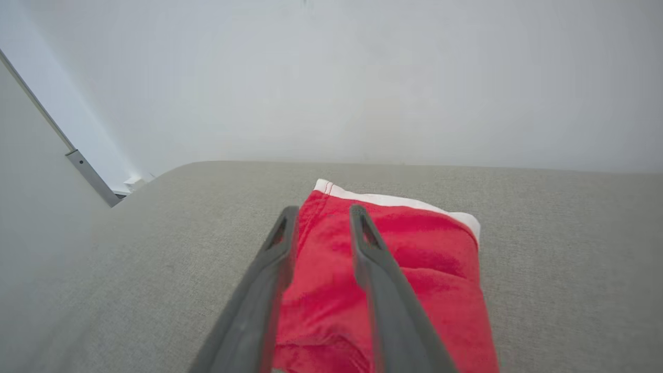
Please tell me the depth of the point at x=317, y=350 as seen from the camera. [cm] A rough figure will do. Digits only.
15

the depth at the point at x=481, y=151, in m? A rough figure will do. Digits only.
0.49

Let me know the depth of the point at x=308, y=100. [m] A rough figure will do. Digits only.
0.58

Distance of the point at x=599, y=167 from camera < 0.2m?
No

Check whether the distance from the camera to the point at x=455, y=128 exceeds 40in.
No

